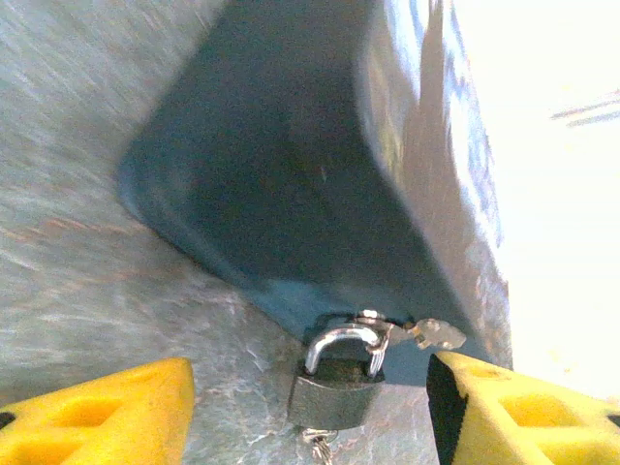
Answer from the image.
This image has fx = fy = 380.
Please identify which of pixel column 371, row 377 and pixel column 127, row 438 is nearest the camera.
pixel column 127, row 438

Range to pixel column 366, row 204? Use millimetres. Leave out the unit.
73

Report the depth value at pixel column 552, row 341. Use millimetres. Leave out the unit.
600

Distance of pixel column 127, row 438 relative to pixel column 224, row 180? Use millimetres. Leave out the unit.
51

